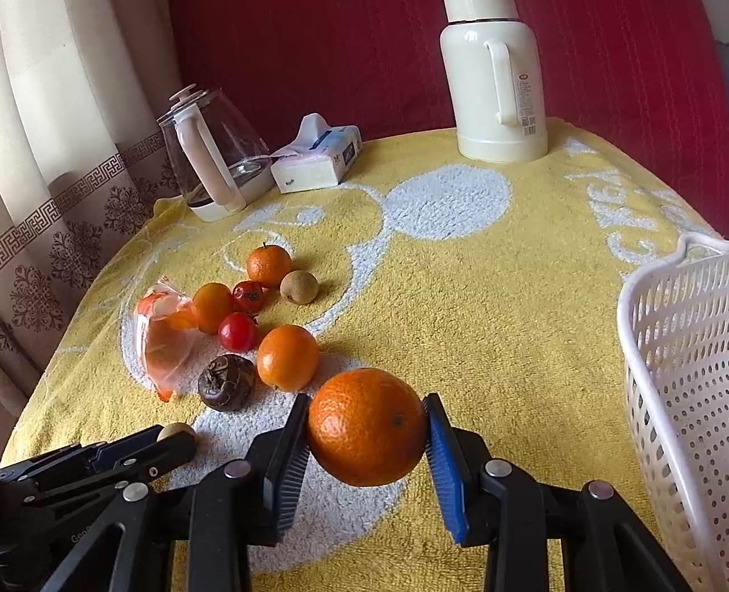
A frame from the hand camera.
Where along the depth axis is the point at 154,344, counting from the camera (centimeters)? 22.2 centimeters.
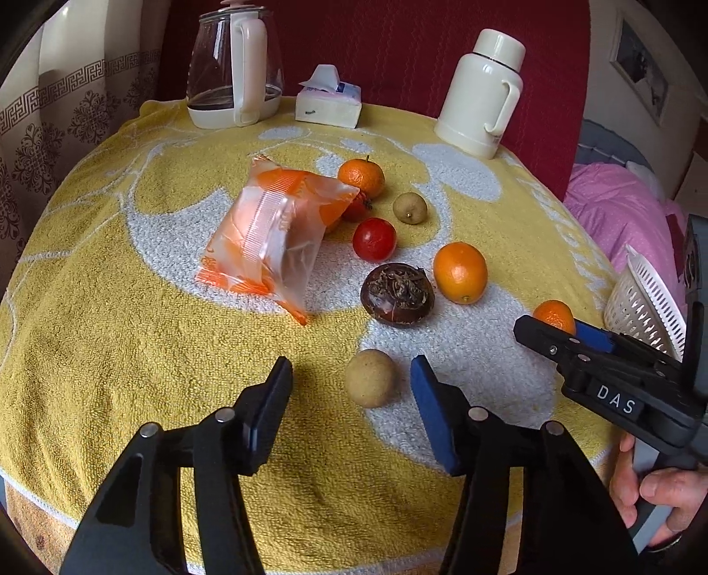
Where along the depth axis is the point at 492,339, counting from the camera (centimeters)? 16.2 centimeters.
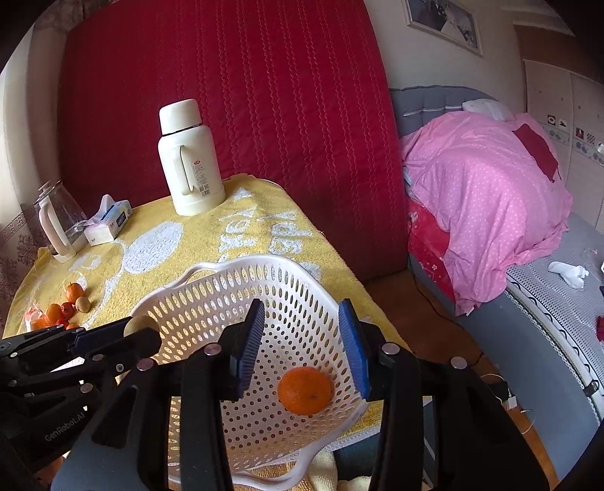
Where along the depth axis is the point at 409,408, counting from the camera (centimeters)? 4.8 centimeters.
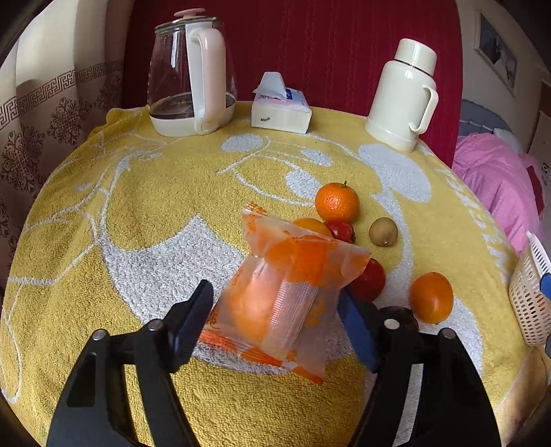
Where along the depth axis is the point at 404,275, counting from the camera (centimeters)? 15.7 centimeters.
